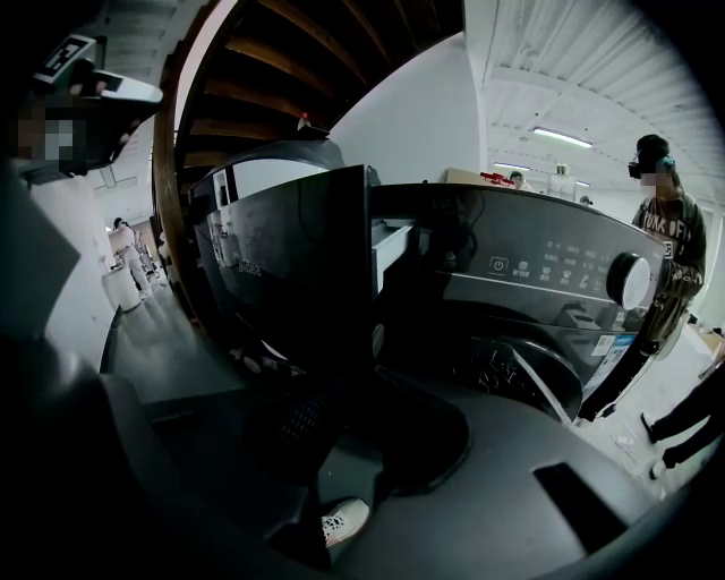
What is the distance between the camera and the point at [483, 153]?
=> Approx. 1102 mm.
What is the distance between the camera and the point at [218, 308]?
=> Approx. 711 mm.
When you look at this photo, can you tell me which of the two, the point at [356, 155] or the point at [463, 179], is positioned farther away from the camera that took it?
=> The point at [356, 155].
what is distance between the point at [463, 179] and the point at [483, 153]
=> Approx. 399 mm.
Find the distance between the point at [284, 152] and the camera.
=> Approx. 392 mm.
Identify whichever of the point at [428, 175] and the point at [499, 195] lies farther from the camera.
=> The point at [428, 175].
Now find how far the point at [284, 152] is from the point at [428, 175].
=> Approx. 1338 mm.
